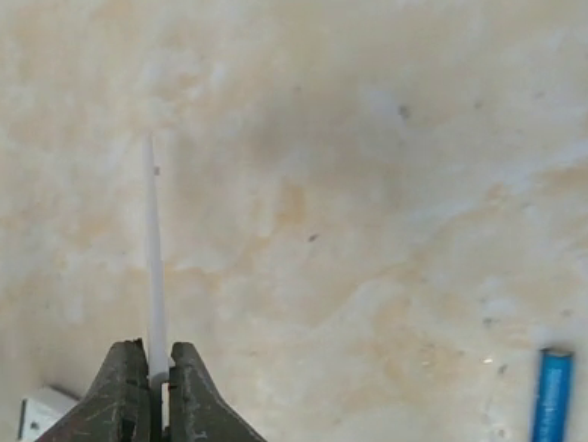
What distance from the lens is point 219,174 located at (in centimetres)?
29.0

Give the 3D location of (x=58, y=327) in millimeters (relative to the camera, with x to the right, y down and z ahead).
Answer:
(-127, 57, 335)

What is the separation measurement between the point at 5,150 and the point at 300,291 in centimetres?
18.8

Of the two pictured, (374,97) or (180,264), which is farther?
(180,264)

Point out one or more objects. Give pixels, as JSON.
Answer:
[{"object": "thin white cover", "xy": [153, 230]}]

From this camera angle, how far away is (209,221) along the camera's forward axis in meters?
0.294

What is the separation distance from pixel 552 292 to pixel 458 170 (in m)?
0.053

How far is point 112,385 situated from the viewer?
0.107 metres

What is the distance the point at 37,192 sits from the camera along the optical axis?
1.102 feet

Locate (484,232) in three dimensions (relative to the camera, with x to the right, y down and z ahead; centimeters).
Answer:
(6.6, 0.5, 24.9)

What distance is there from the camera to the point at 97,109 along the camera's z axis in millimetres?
317

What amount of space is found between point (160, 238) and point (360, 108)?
0.109 metres

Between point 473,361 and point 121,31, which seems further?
point 121,31

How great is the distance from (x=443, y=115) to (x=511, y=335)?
3.23 inches

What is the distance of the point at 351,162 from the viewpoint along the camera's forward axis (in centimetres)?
26.7

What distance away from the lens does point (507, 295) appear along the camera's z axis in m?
0.246

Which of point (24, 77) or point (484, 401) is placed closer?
point (484, 401)

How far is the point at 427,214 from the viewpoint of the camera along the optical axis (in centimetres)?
25.6
